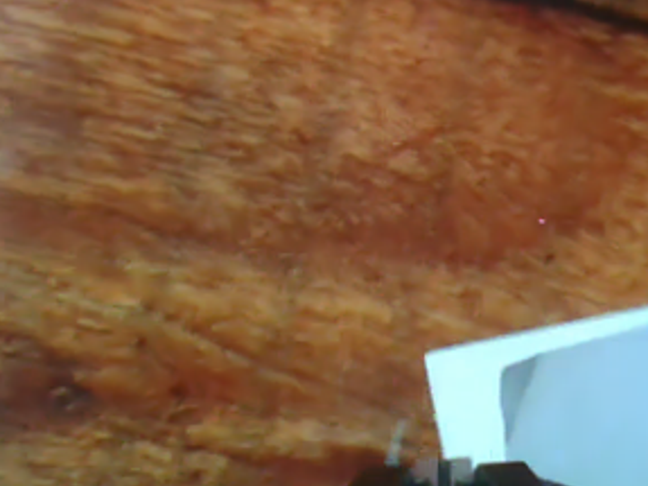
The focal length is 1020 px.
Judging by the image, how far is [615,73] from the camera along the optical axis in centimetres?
31.6

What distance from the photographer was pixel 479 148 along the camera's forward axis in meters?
0.32

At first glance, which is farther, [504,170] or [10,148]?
[10,148]

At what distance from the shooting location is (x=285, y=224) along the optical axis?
1.090 feet

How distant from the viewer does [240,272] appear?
335mm

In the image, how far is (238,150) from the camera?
33.4cm

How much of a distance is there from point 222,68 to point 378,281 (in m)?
0.09

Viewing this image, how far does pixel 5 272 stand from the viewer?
0.35 m

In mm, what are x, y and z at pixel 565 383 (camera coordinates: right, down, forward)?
(76, 45, 318)

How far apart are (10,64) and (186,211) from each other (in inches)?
2.92

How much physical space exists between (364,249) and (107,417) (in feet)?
0.32

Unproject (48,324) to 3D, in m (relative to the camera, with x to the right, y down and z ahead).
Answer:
(-0.087, 0.026, 0.344)

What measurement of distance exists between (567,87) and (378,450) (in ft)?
0.43

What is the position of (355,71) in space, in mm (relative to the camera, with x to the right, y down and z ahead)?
(10, -55, 328)

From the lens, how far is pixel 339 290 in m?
0.33

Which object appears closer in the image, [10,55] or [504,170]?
[504,170]

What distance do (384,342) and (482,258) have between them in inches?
1.61

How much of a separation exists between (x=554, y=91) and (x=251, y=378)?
13.4cm

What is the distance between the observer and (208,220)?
1.102 ft

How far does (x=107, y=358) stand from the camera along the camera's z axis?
341 mm

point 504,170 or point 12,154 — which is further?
point 12,154
